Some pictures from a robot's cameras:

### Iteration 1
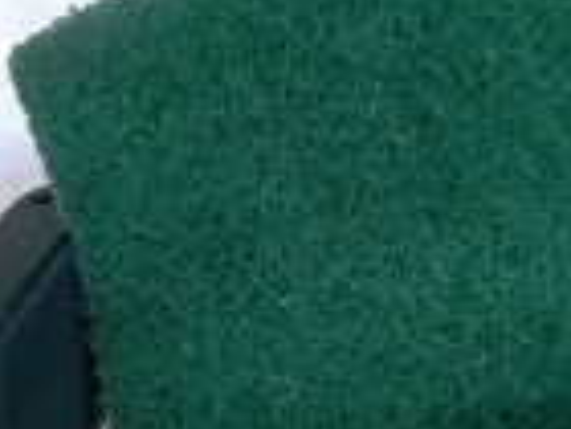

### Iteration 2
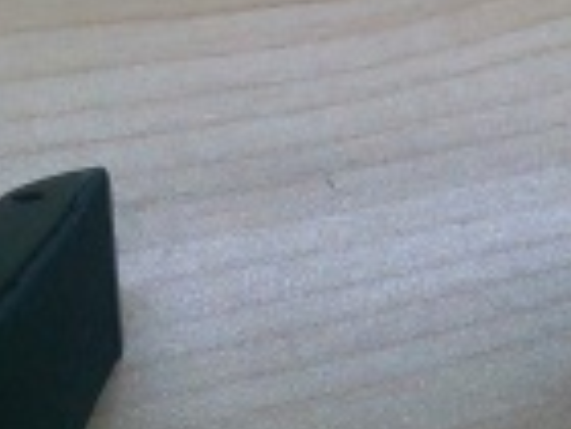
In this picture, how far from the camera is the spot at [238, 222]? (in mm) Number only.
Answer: 116
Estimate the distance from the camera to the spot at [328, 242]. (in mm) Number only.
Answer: 115
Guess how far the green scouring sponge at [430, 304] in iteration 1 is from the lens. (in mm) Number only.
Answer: 72
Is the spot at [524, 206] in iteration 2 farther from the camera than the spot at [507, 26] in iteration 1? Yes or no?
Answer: Yes.
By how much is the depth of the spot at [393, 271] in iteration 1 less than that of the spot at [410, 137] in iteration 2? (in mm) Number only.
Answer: 53
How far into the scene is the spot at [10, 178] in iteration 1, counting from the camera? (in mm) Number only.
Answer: 187
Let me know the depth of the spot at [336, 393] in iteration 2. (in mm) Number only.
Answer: 107
